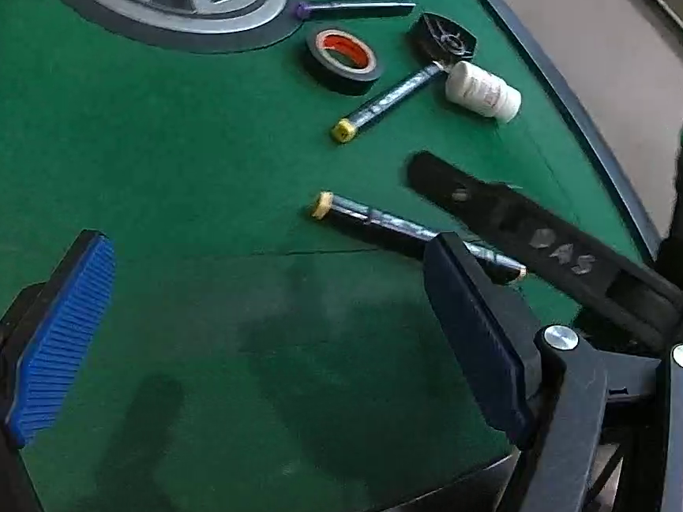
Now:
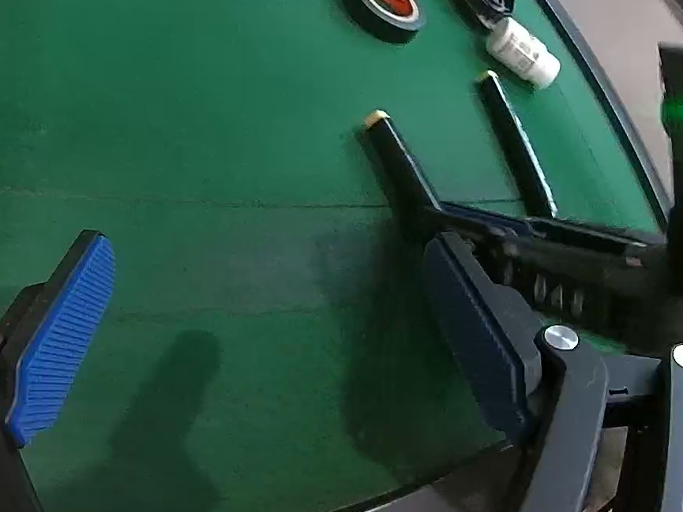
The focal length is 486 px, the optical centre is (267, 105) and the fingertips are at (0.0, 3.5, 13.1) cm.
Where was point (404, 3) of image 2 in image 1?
[361, 54]
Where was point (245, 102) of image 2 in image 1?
[191, 159]
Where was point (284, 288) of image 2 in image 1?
[246, 331]
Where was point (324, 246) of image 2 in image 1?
[283, 291]
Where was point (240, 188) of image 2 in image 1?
[188, 239]
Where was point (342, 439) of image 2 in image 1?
[309, 468]
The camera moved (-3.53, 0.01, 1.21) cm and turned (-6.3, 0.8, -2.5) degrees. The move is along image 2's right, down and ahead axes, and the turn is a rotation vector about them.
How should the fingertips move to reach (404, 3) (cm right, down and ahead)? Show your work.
Match in image 1: (361, 54)
Lens distortion: too large to triangulate
Depth ≈ 34.2 cm
Right of the camera ≈ 10.1 cm
Down from the camera ≈ -7.5 cm
From the fingertips = (right, down, depth) - fingertips = (10.1, -7.5, 34.2) - (0.0, 3.5, 13.1) = (10.1, -11.0, 21.1) cm
Would closing now pinch that exact spot? no
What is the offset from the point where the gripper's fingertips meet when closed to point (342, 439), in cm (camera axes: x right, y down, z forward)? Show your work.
Match in image 1: (309, 468)
Lens distortion: too large to triangulate
Depth ≈ 15.6 cm
Right of the camera ≈ 2.9 cm
Down from the camera ≈ 13.1 cm
From the fingertips = (right, down, depth) - fingertips = (2.9, 13.1, 15.6) - (0.0, 3.5, 13.1) = (2.9, 9.6, 2.5) cm
Would closing now pinch that exact spot? no
